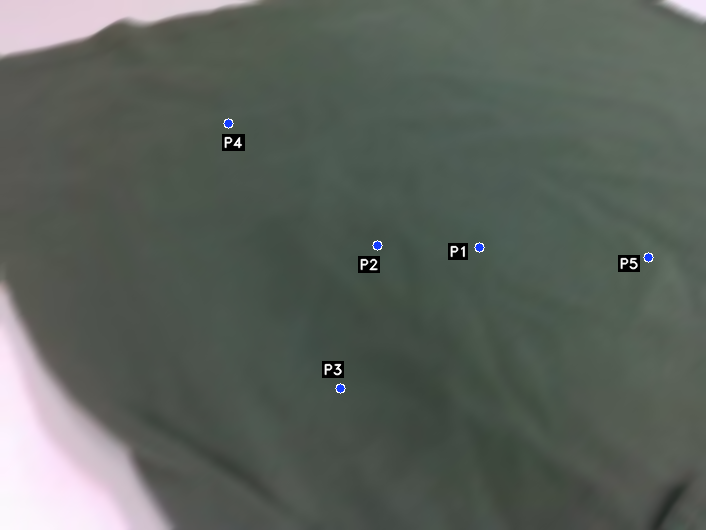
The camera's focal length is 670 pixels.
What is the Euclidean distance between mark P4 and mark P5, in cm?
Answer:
Roughly 22.2 centimetres
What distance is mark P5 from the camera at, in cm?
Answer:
Roughly 30.8 centimetres
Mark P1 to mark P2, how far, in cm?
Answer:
Roughly 4.6 centimetres
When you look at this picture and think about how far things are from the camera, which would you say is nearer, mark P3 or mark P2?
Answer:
Mark P3
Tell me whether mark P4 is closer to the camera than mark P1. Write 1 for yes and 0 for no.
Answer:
0
